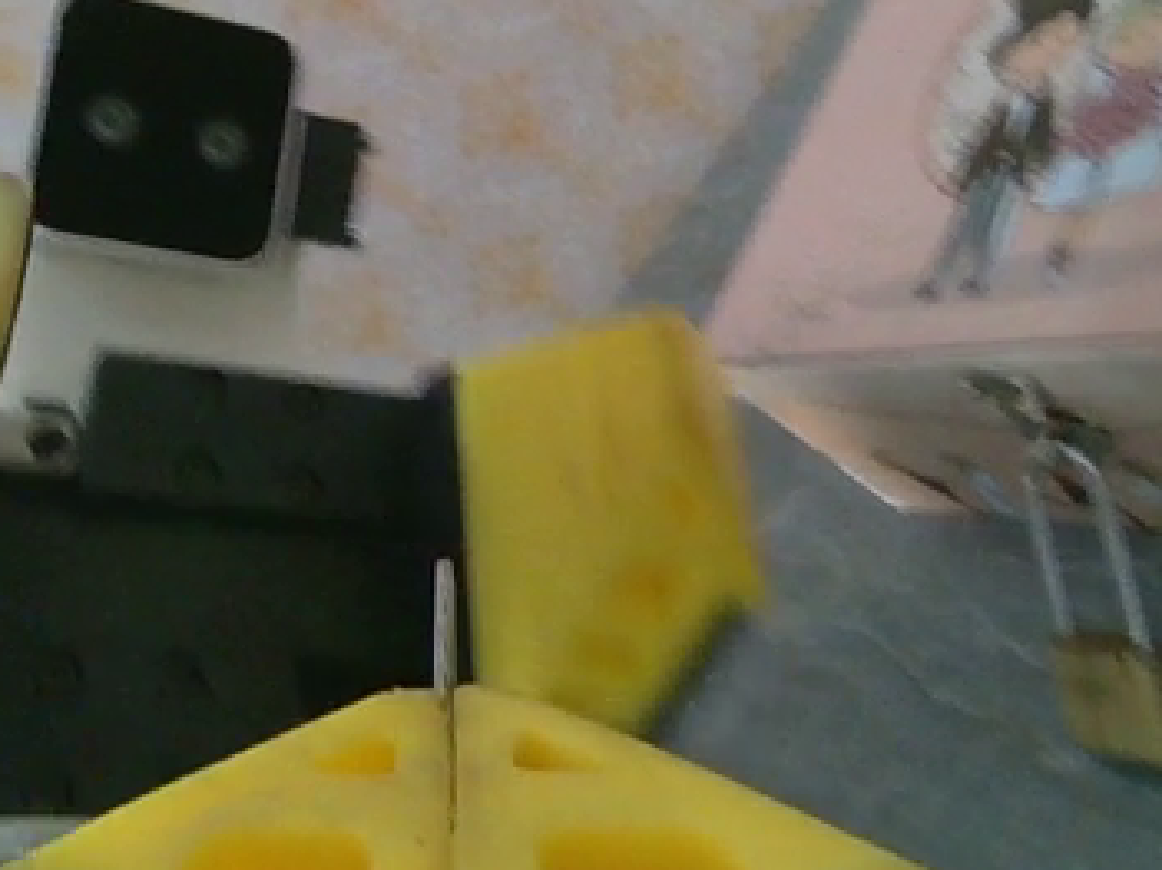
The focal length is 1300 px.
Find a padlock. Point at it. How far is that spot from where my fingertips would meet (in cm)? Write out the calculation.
Where the fingertips would meet: at (465, 753), depth ≈ 9.3 cm
Padlock: at (1127, 699), depth ≈ 28.8 cm
Forward = object depth - fingertip depth = 28.8 - 9.3 = 19.5 cm
Right of the fingertips ≈ 14.9 cm
Down from the fingertips ≈ 6.2 cm
Straight-line distance = √(forward² + right² + down²) = √(19.5² + 14.9² + 6.2²) = 25.3 cm
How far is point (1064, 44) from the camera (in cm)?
33.2
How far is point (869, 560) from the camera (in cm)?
41.1
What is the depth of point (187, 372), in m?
0.197
